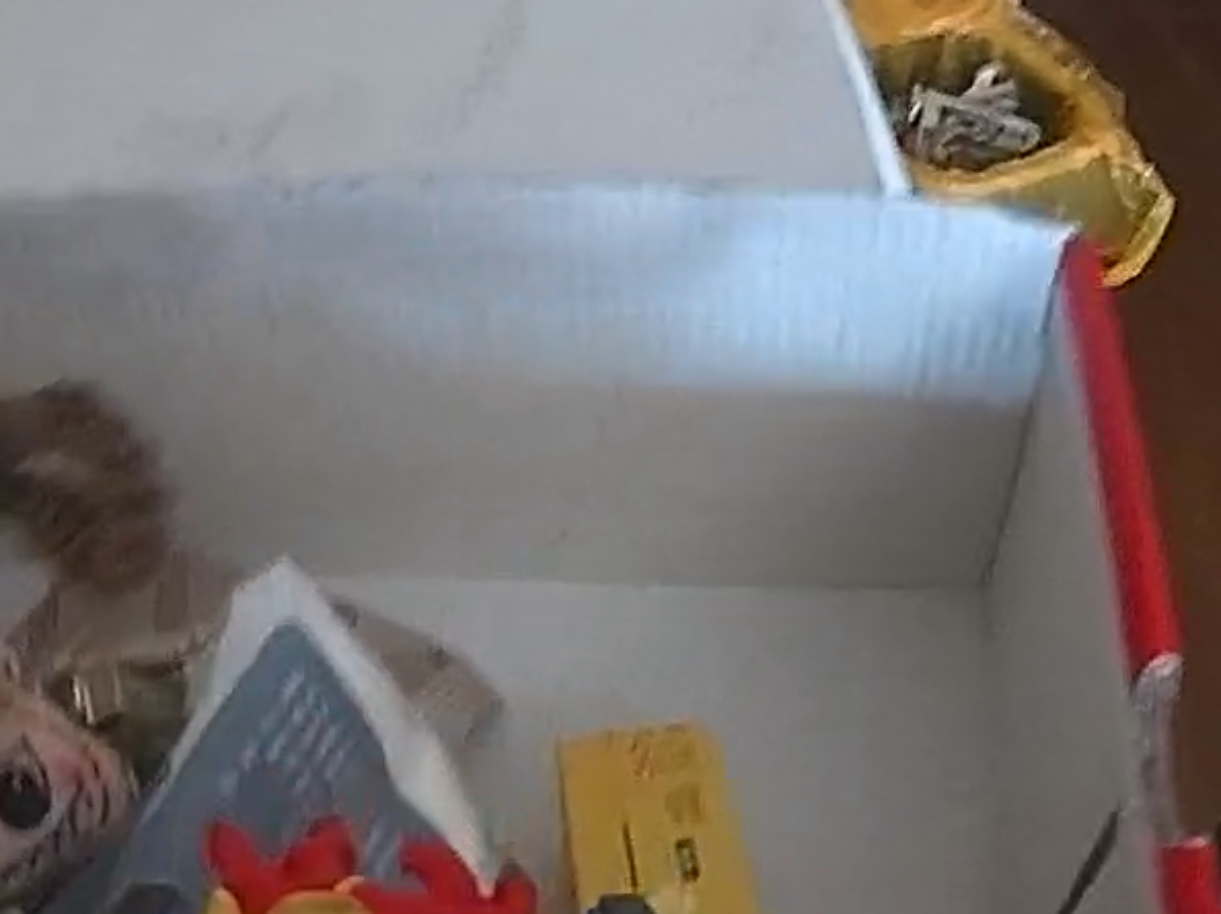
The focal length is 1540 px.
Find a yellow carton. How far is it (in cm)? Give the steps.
Position in the image: (652, 822)
Endpoints: (575, 888), (745, 840)
Size in pixels = √((745 - 575)² + (888 - 840)²) = 177 px
Real size ≈ 3.1 cm
Depth = focal length × real size / size in pixels = 1540 × 3.1 / 177 = 27.0 cm
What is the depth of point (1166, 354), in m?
1.375
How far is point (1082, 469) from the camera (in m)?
0.234
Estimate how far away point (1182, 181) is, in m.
1.526
